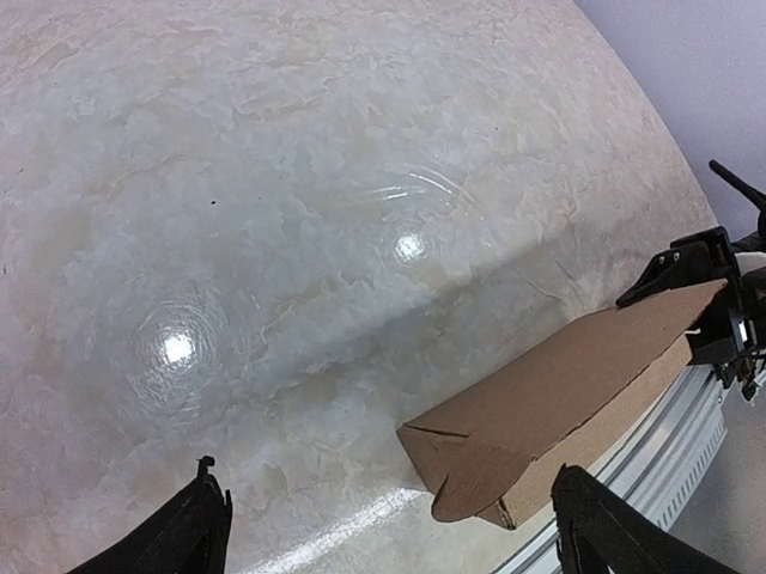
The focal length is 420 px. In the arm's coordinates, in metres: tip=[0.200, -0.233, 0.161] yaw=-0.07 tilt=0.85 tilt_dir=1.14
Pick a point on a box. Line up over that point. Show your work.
Box: pixel (575, 383)
Where the gripper would land: (291, 455)
Error right in the picture ≈ 0.125 m
Error up in the picture ≈ 0.033 m
Picture right, in the arm's axes = (cos(yaw), sin(yaw)) = (cos(-0.07), sin(-0.07)) = (0.998, -0.070)
Picture up, in the arm's axes = (-sin(yaw), cos(yaw)) = (0.070, 0.998)
Move = error right × picture right + error up × picture up = 0.125 × (0.998, -0.070) + 0.033 × (0.070, 0.998) = (0.127, 0.024) m
Goal = tip + move = (0.200, -0.233) + (0.127, 0.024) = (0.327, -0.209) m
Distance to move = √(0.127² + 0.024²) = 0.129 m
Lined up before the move (within 0.02 m)? 0.129 ≥ 0.02, so no
